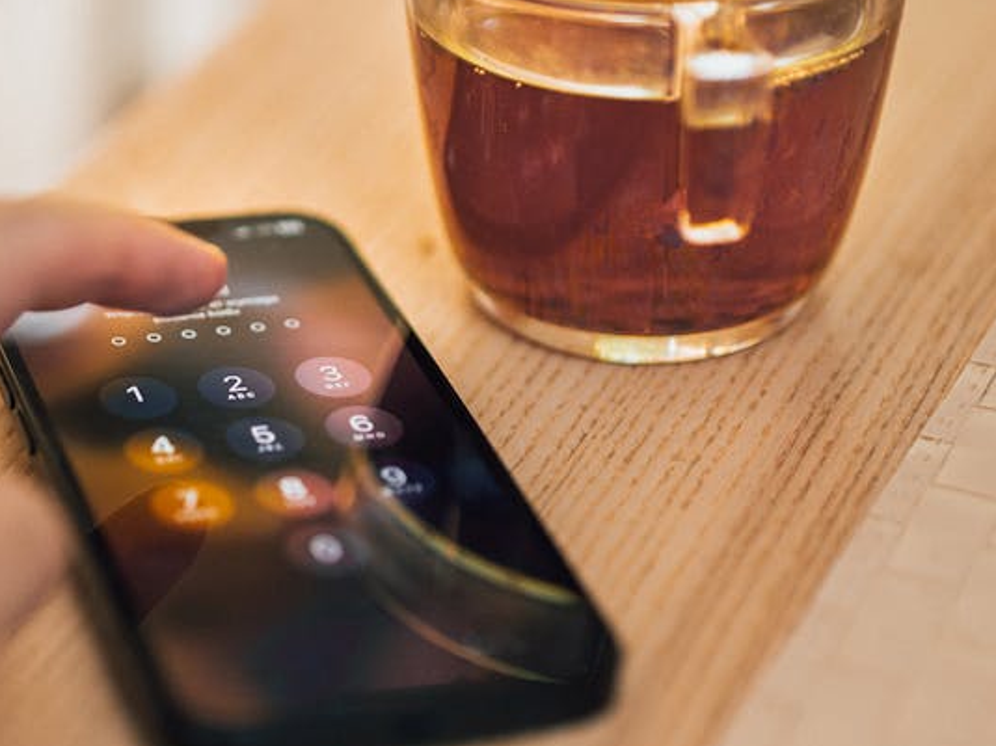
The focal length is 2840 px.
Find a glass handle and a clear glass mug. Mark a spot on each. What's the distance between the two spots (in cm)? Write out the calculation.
Glass handle: pixel (717, 123), depth ≈ 46.0 cm
Clear glass mug: pixel (654, 66), depth ≈ 46.1 cm
Gap in the image plane ≈ 1.4 cm
Depth gap = 46.1 − 46.0 = 0.1 cm
Total distance = √(gap in the image plane² + depth gap²) = √(1.4² + 0.1²) = 1.4 cm
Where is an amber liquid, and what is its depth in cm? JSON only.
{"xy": [632, 147], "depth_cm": 47.2}
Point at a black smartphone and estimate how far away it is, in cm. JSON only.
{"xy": [298, 518], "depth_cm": 45.3}
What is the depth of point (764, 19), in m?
0.457
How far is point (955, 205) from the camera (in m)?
0.551
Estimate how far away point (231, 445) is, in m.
0.470
